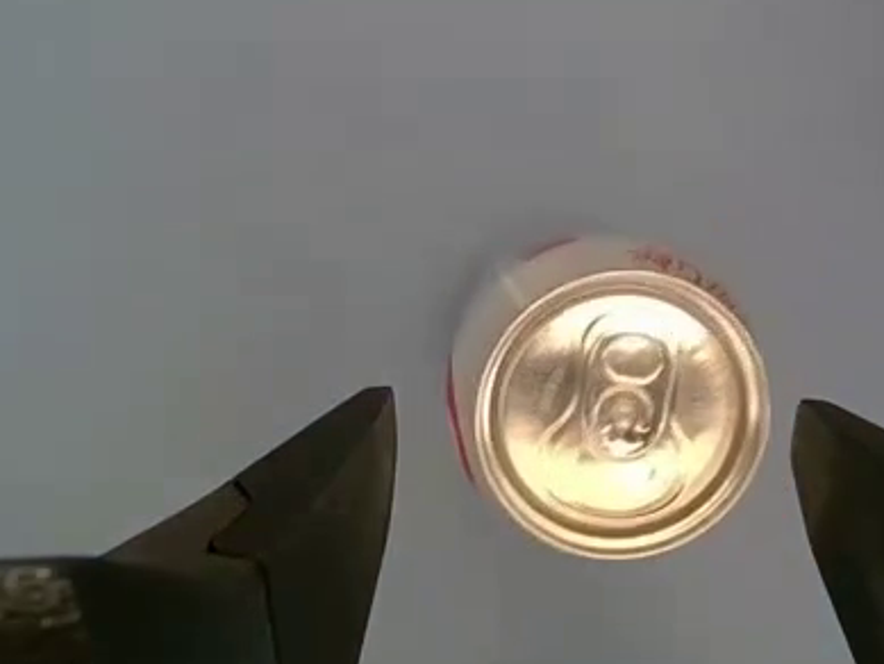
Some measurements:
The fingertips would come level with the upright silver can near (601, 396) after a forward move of 2.2 centimeters.
